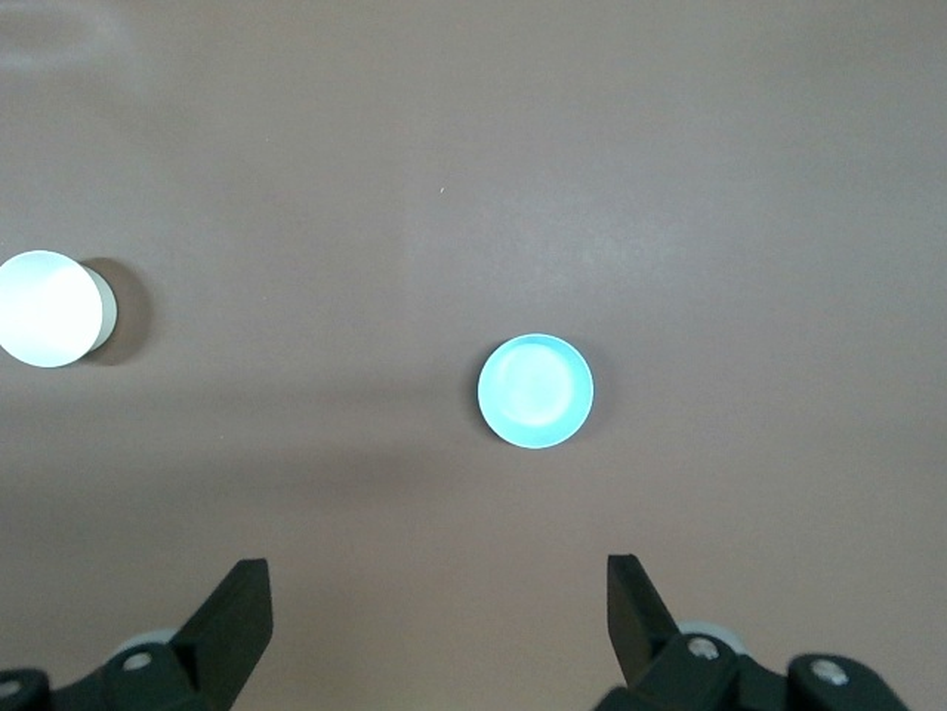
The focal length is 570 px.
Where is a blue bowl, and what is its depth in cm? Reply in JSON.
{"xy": [534, 388], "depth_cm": 63.5}
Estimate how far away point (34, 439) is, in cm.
65.1
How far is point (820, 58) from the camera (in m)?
0.602
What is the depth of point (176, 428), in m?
0.648
